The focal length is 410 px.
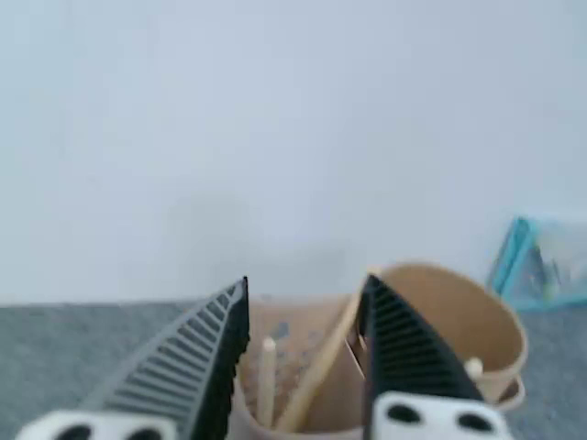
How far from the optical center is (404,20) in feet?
1.059

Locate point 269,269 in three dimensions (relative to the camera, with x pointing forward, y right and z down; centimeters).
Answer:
(44.1, -2.5, 5.2)

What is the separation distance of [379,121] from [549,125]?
0.191 m

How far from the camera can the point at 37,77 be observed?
0.920 ft

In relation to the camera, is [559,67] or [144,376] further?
[559,67]

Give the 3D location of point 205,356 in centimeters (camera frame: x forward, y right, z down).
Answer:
(8.9, -1.9, 2.9)

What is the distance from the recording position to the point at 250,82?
322mm

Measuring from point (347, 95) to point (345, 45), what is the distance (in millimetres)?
40

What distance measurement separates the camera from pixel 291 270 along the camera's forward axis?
0.450 meters

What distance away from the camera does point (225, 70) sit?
12.26 inches

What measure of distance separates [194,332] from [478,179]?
41.3cm

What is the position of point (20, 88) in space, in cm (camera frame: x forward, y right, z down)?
(28.1, -18.4, -9.0)

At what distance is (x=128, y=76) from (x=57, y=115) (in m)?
0.059

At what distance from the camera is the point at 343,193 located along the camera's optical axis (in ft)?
1.335

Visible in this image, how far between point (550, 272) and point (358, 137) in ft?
0.996

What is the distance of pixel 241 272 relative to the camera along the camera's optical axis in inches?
17.09

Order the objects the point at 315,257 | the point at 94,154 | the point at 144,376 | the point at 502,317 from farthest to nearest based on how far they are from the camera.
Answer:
1. the point at 315,257
2. the point at 94,154
3. the point at 502,317
4. the point at 144,376

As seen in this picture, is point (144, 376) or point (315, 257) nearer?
point (144, 376)

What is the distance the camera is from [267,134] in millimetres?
351

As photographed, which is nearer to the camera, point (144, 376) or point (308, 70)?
point (144, 376)

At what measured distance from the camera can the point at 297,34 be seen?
1.013ft

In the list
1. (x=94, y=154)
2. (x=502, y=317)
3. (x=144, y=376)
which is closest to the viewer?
(x=144, y=376)

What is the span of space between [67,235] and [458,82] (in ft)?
1.206
